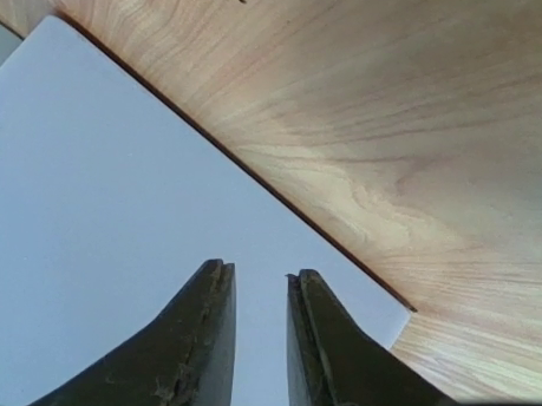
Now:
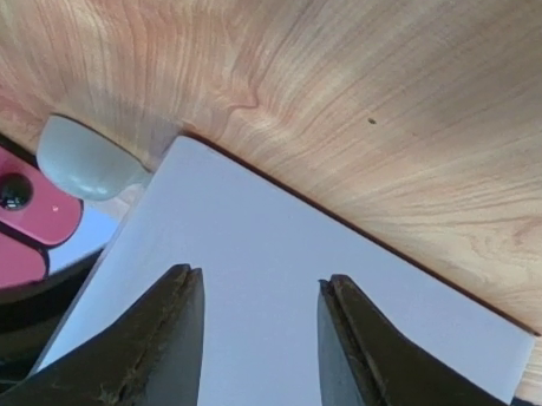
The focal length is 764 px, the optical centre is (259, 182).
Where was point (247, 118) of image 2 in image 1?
out of view
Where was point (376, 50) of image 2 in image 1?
out of view
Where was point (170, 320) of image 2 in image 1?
on the gripper
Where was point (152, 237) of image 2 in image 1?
out of view
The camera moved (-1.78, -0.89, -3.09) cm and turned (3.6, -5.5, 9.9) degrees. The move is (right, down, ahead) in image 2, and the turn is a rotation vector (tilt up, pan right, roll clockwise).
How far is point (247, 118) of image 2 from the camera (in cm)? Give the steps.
In image 1: out of view, so can't triangulate
Depth by eye ≈ 19.4 cm
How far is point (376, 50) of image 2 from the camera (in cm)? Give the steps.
In image 1: out of view, so can't triangulate
Depth by eye ≈ 11.9 cm
